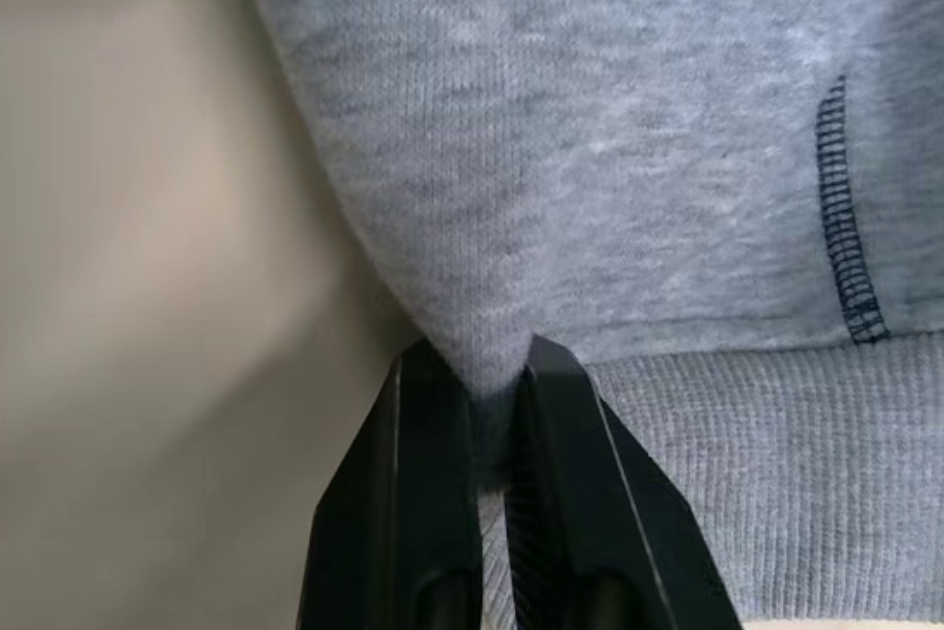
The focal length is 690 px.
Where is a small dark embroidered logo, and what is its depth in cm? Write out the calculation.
Pixel: (863, 315)
Opposite edges: (824, 100), (866, 341)
Size in the image = √((866 - 824)² + (341 - 100)²) = 245 px
Actual size ≈ 3.9 cm
Distance = focal length × actual size / size in the image = 690 × 3.9 / 245 = 11.0 cm
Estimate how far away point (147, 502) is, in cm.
7.9
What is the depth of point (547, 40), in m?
0.07
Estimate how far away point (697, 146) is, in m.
0.10
